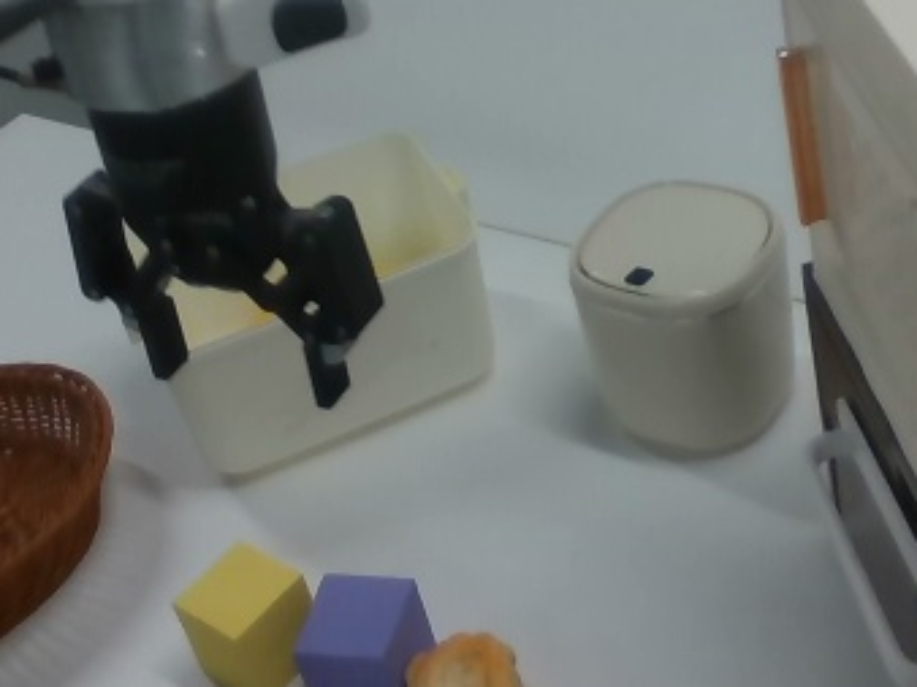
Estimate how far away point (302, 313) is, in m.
0.72
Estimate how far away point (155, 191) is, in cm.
68.9
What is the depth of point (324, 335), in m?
0.73
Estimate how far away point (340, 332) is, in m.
0.72
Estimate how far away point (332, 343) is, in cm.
73.4
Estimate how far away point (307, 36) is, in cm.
67.9
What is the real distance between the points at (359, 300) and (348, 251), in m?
0.03
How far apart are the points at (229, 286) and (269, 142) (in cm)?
7.2
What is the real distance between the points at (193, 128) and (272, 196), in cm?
5.6
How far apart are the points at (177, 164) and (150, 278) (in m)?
0.09
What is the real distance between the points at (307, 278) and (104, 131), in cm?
11.5
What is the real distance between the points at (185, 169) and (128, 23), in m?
0.07
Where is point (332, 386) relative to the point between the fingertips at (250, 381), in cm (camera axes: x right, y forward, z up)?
4.1, -3.4, 0.1
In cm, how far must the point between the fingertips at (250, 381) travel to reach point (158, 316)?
5.4
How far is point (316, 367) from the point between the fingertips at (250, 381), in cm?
5.5
